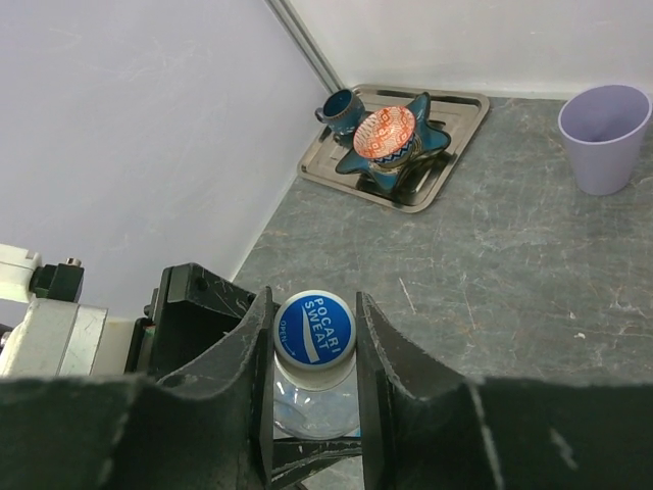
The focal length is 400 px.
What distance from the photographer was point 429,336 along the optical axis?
0.57 meters

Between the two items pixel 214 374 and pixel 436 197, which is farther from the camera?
pixel 436 197

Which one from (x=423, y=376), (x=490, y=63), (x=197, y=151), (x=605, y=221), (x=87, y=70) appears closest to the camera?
(x=423, y=376)

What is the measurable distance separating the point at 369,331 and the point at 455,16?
2.272ft

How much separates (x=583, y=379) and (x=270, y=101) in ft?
2.47

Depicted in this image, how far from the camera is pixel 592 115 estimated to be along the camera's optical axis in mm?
492

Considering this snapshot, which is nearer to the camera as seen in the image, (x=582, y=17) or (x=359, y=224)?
(x=582, y=17)

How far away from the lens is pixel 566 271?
1.677ft

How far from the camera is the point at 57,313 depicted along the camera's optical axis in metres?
0.13

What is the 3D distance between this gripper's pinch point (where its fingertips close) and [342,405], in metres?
0.05

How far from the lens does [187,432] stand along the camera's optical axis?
0.05 meters

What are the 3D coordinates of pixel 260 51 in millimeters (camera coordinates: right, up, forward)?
(-132, 402, 820)

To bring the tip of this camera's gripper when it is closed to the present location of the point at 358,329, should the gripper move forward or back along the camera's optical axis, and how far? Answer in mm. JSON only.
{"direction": "back", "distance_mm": 34}

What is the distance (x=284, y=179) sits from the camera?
0.92 metres

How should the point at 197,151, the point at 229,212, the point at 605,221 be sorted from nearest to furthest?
the point at 605,221
the point at 197,151
the point at 229,212

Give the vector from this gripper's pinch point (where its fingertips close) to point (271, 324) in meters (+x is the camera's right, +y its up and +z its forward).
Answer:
(-0.013, -0.001, -0.039)

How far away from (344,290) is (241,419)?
0.62m

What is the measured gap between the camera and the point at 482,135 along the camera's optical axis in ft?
2.22

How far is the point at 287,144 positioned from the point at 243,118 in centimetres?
13.1

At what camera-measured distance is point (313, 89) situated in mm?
943

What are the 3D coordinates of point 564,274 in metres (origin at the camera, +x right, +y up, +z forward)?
(0.310, -0.037, 0.511)

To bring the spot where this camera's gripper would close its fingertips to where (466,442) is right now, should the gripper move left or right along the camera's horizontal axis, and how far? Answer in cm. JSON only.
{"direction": "right", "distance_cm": 1.6}

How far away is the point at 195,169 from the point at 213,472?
0.80 metres

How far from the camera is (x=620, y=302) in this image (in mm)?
465

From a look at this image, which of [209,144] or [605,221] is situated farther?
[209,144]

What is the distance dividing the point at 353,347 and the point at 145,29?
0.73 meters

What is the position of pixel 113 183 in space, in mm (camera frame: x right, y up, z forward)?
(-369, 109, 692)
